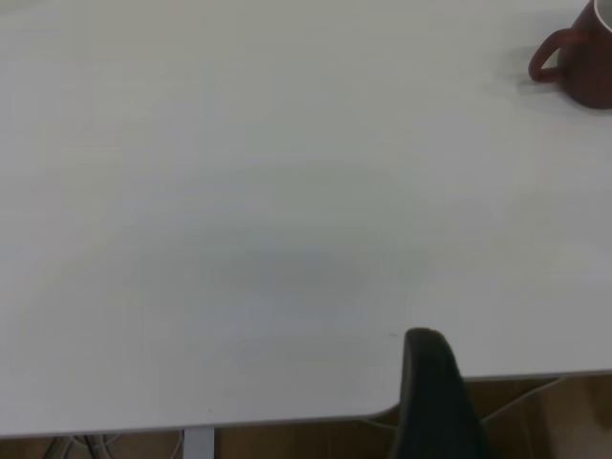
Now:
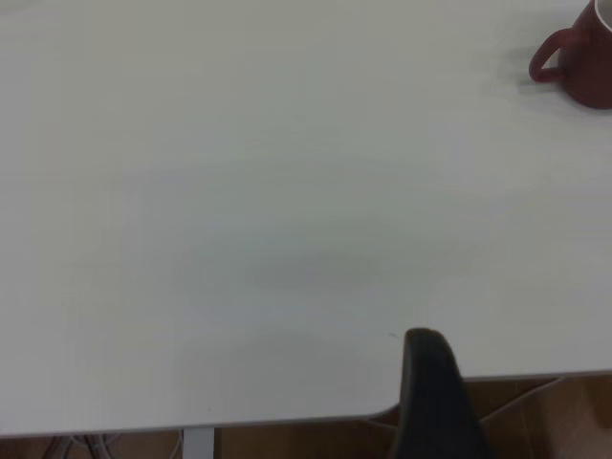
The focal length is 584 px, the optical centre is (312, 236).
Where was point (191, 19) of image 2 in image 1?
[191, 19]
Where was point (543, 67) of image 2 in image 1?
[543, 67]
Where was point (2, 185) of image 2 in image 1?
[2, 186]
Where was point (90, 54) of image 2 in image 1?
[90, 54]
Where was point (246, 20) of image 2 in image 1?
[246, 20]
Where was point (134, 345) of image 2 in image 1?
[133, 345]
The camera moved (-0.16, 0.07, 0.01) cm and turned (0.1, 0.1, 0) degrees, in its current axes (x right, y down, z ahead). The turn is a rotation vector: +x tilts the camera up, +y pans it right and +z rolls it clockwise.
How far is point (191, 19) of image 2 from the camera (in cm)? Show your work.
In image 1: (191, 19)
Lens distortion: small
Without the rotation = (191, 19) rotated by (-0.1, -0.1, 0) degrees = (190, 20)
Parallax in x = 190 - 191 = -1 px, too small to triangulate
Estimated depth ≈ 57.2 cm
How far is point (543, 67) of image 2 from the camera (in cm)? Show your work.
In image 1: (543, 67)
Lens distortion: small
Without the rotation = (543, 67) rotated by (-0.1, -0.1, 0) degrees = (542, 68)
Parallax in x = 542 - 543 = -1 px, too small to triangulate
Estimated depth ≈ 52.9 cm
